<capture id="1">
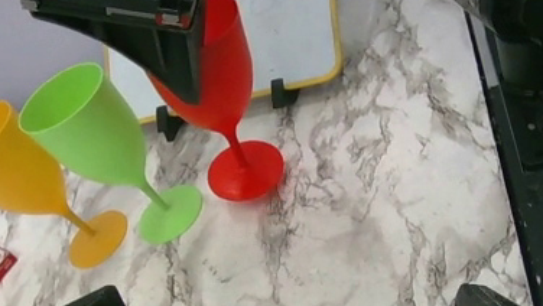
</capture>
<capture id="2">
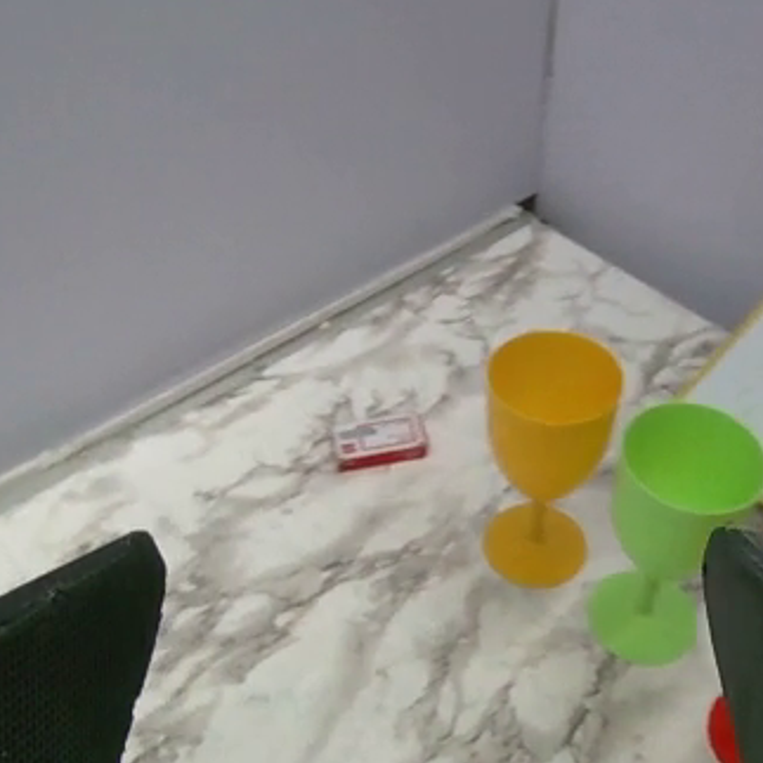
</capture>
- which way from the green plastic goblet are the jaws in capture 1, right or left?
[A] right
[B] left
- [A]
